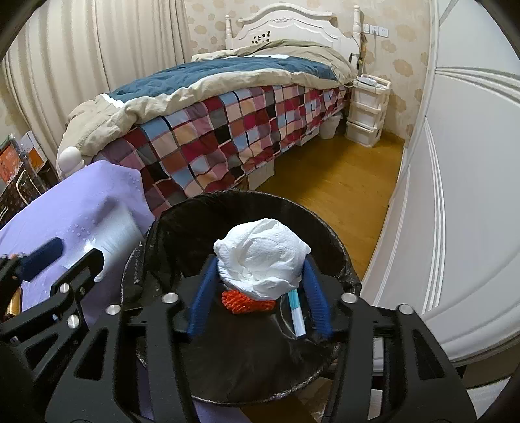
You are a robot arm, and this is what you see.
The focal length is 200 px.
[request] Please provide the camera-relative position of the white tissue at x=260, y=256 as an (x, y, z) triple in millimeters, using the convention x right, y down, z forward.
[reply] (0, 25, 106)
